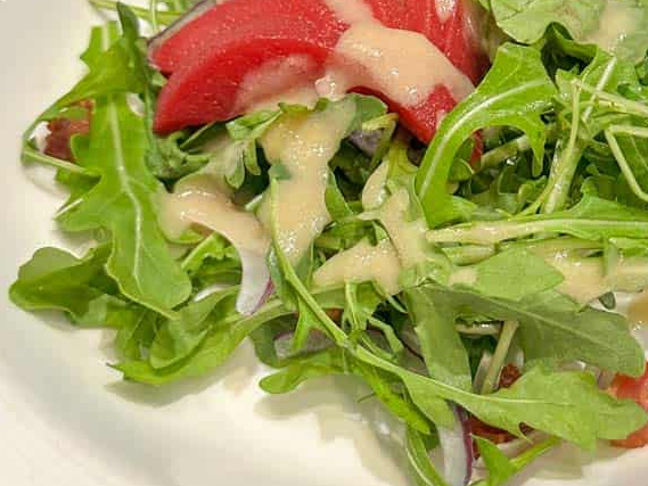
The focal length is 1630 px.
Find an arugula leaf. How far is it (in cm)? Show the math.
Location: (541, 314)
Opposite edges: (423, 285), (641, 354)
Apparent size = sqrt((641 - 423)^2 + (354 - 285)^2) = 229 px
Physical size ≈ 4.1 cm
Distance from the camera = focal length * physical size / apparent size = 1630 * 4.1 / 229 = 29.2 cm
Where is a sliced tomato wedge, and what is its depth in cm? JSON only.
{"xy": [316, 26], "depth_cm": 31.9}
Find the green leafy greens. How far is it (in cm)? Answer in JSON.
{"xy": [456, 208], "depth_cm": 30.3}
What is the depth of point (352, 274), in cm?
29.6
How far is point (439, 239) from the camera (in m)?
0.299
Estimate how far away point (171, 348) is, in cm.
29.7
